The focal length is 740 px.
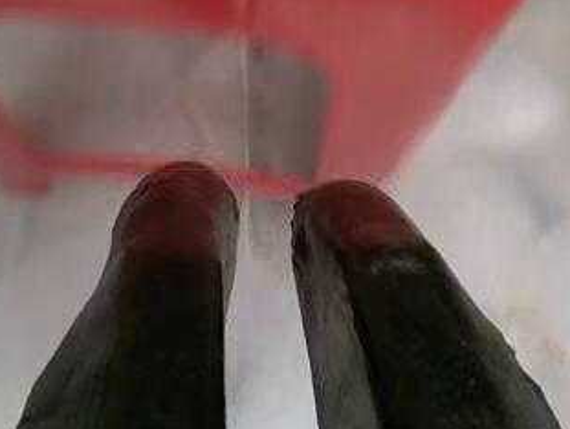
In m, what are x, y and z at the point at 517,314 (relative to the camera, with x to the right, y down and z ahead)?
(0.200, 0.086, 0.669)

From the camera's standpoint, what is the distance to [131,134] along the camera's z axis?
0.650 m

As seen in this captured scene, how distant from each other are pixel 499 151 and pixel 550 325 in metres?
0.158

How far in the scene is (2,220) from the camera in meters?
0.637

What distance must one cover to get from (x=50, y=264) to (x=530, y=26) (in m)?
0.486

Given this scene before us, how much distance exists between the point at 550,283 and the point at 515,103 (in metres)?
0.162

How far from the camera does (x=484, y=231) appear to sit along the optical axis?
0.672 meters

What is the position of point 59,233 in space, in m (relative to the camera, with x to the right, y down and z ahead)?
(-0.201, 0.017, 0.641)

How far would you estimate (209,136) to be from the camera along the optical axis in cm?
65.6

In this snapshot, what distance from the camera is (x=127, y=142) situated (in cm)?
64.9

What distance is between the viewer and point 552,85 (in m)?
0.687

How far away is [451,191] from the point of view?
67.1 centimetres

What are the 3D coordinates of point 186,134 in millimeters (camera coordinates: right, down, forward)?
(-90, -72, 654)

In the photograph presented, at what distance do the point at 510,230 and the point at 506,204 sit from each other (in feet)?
0.075

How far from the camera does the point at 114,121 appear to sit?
65.0cm

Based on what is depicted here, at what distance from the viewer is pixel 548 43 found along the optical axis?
27.17 inches

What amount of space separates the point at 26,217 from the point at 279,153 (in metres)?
0.232
